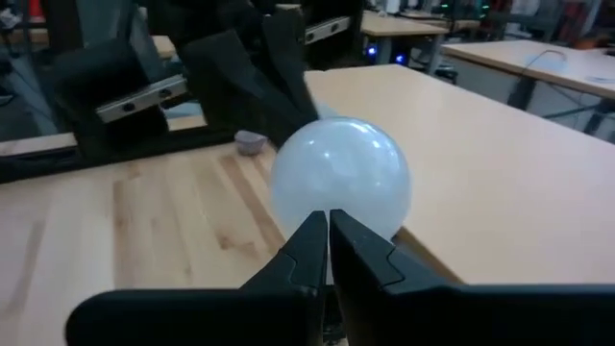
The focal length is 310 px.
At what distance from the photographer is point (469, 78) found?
5.230ft

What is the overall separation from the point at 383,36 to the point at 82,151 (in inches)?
85.83

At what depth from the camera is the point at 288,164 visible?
13.6 centimetres

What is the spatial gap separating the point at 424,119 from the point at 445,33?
1.881 m

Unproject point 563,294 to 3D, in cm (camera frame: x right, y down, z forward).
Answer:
(3.0, 1.5, 3.6)

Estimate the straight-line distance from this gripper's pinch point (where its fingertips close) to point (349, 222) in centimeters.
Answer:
1.6

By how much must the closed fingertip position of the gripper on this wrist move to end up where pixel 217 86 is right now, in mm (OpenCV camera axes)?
(-56, -62, 56)

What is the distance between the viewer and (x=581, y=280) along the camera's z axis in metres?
0.427

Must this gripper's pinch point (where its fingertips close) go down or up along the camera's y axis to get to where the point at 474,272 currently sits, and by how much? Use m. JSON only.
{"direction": "down", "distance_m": 0.123}

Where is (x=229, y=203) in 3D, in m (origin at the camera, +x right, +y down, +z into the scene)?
(-0.130, 0.057, 0.538)

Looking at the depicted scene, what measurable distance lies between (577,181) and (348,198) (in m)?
0.744

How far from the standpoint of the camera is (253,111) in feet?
0.555

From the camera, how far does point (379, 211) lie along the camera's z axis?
0.425 ft

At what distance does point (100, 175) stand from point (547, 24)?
4.294 metres

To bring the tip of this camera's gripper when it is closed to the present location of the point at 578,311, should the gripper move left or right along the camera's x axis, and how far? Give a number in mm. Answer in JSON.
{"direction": "right", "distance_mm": 22}

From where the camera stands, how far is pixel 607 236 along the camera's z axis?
0.502m

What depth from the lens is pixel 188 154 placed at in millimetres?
668

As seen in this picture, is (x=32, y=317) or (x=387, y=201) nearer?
(x=387, y=201)

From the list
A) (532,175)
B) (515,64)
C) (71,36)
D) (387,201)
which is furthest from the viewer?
(515,64)

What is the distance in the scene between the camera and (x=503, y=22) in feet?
11.076

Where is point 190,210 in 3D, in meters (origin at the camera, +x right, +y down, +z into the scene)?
(-0.188, 0.067, 0.516)

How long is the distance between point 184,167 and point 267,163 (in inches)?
6.54

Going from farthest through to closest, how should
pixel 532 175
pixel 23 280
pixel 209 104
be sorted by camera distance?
pixel 532 175
pixel 23 280
pixel 209 104

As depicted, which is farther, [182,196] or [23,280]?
[182,196]

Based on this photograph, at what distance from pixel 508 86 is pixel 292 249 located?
67.16 inches

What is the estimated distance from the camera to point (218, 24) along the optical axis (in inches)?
6.83

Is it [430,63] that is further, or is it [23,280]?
[430,63]
